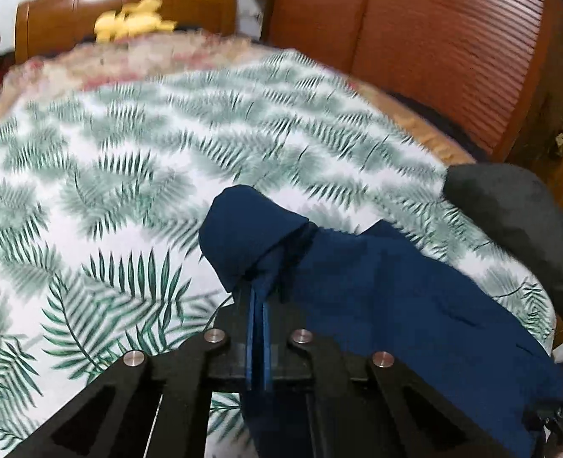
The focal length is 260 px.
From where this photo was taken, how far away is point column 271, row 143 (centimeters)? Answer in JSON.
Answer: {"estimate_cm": 40.9}
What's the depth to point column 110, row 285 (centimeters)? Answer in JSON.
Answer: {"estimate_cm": 20.2}
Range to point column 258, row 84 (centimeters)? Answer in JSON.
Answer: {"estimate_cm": 59.3}
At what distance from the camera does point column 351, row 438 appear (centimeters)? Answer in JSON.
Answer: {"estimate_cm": 4.5}
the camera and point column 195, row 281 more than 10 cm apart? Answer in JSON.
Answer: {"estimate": true}
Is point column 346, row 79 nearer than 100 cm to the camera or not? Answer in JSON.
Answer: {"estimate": true}
